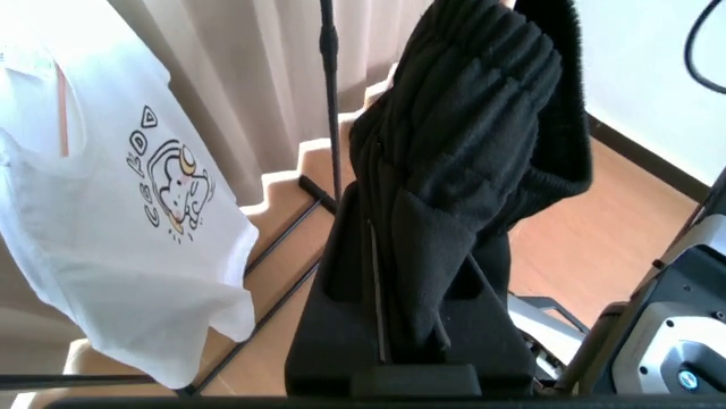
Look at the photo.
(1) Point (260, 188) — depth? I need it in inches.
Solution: 51.0 inches.
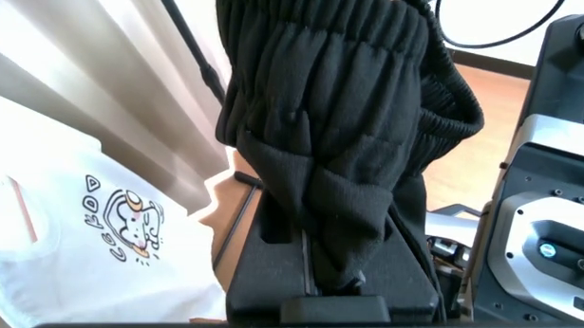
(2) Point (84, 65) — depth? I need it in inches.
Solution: 27.4 inches.
